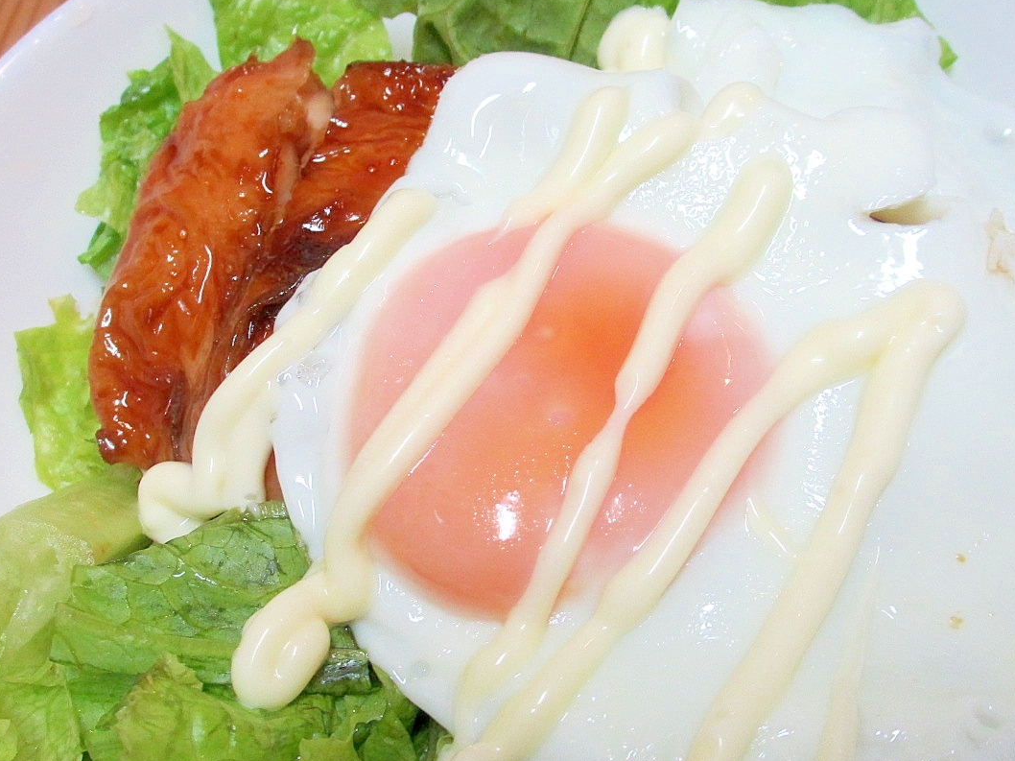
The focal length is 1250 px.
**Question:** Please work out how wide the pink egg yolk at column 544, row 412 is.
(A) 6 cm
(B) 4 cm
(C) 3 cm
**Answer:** (B) 4 cm

